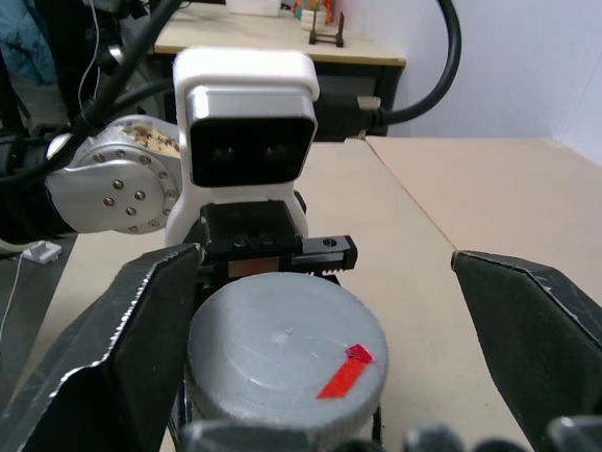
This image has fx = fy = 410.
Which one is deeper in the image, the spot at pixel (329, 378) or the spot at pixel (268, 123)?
the spot at pixel (268, 123)
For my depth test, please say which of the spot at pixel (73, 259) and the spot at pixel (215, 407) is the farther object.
the spot at pixel (73, 259)
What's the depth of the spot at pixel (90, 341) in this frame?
approximately 0.059 meters
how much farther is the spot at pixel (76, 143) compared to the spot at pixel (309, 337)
approximately 0.071 meters
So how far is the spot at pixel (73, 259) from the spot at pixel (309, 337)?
approximately 0.353 meters
